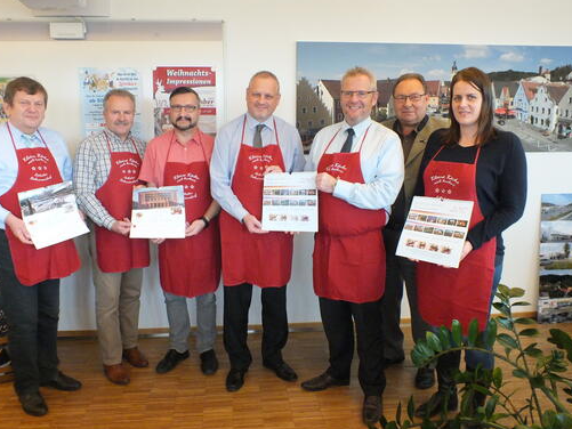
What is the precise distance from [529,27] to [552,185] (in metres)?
1.20

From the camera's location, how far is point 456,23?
322 cm

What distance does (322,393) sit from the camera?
2.61 metres

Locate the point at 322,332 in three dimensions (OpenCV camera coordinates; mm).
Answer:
(280, 912, 3449)

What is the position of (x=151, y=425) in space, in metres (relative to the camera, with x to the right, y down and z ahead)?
(-0.71, 1.10, 2.32)

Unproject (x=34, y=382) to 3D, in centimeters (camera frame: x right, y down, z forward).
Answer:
(-140, 94, 244)

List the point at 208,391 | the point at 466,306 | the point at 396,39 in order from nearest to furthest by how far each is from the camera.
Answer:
the point at 466,306, the point at 208,391, the point at 396,39

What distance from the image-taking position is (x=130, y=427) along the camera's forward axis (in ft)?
7.54

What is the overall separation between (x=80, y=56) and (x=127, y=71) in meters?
0.33

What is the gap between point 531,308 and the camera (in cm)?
370

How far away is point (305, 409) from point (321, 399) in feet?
0.41

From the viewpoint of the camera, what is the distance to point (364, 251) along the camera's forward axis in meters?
2.30

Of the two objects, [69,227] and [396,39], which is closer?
[69,227]

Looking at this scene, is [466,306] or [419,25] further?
[419,25]

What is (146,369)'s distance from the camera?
9.46 feet

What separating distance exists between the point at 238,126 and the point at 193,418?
1614 millimetres

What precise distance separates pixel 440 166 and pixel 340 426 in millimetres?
1415

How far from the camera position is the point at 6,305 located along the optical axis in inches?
92.6

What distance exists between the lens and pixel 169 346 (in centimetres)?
302

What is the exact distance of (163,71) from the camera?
3.04 meters

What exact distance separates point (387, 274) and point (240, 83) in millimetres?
1648

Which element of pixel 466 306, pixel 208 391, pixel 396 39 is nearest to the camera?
pixel 466 306

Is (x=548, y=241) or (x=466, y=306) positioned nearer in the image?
(x=466, y=306)
